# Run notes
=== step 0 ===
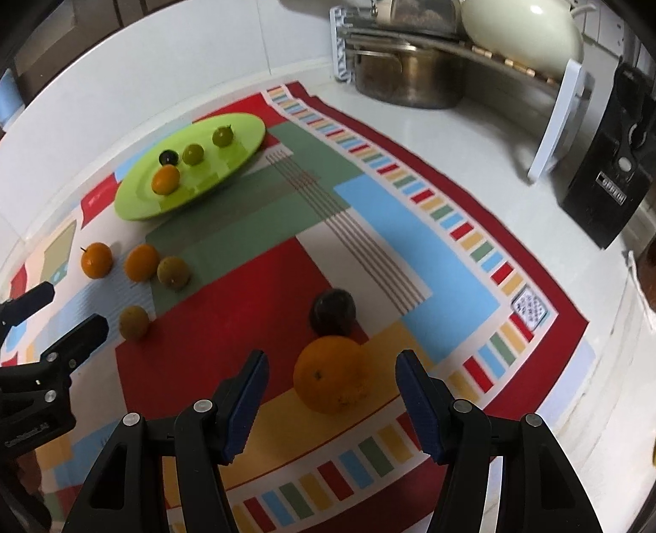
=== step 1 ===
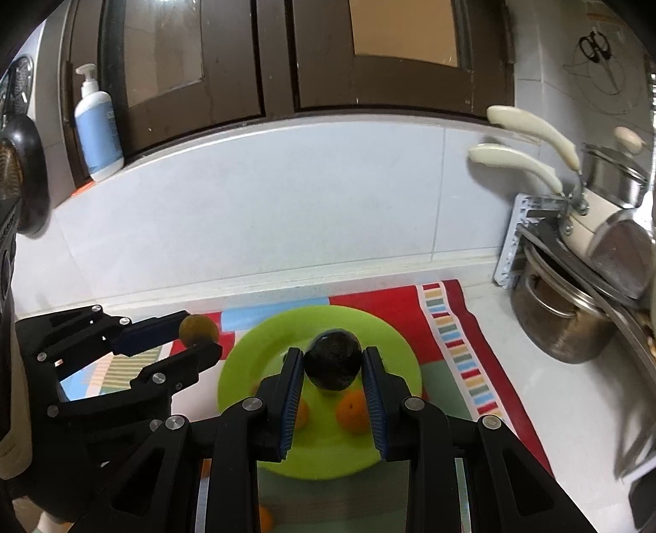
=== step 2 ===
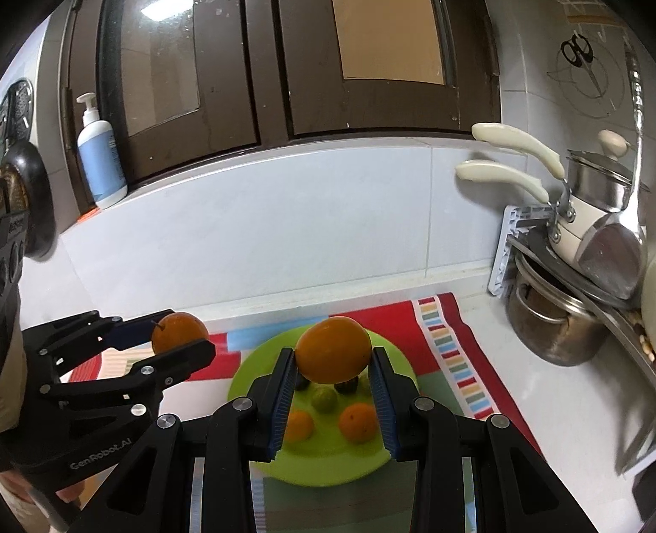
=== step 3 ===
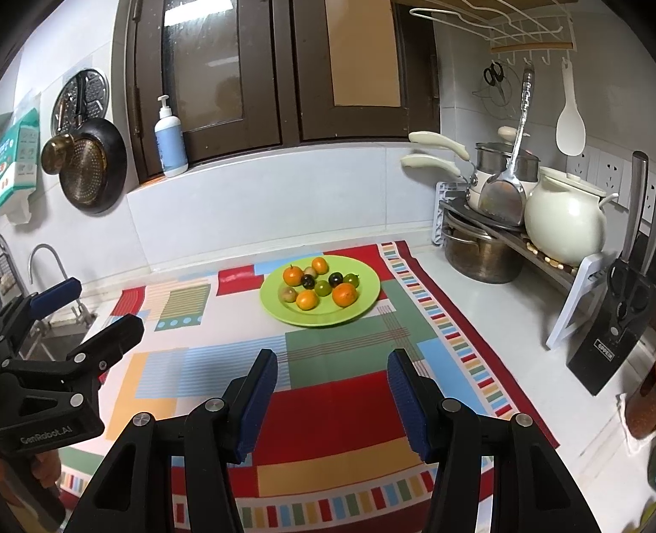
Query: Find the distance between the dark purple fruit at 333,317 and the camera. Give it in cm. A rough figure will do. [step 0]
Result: The dark purple fruit at 333,317 sits about 14 cm away.
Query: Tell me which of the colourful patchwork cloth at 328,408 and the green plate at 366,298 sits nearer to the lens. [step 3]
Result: Closer: the colourful patchwork cloth
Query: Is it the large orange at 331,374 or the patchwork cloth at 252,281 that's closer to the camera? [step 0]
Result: I'd say the large orange.
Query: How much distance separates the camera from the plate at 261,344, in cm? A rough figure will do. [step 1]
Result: I'd estimate 30 cm.
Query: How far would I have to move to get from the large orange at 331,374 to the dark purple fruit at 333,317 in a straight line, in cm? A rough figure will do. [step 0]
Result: Straight line: 4 cm.
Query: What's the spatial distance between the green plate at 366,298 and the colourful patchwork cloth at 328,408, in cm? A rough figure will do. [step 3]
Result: approx 20 cm
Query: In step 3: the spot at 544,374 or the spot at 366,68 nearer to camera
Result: It's the spot at 544,374.
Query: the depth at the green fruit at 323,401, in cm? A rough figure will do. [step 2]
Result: Roughly 25 cm from the viewpoint.
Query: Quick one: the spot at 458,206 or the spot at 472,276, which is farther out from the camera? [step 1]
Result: The spot at 472,276.
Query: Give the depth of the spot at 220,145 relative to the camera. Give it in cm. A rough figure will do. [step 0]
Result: Close to 29 cm.
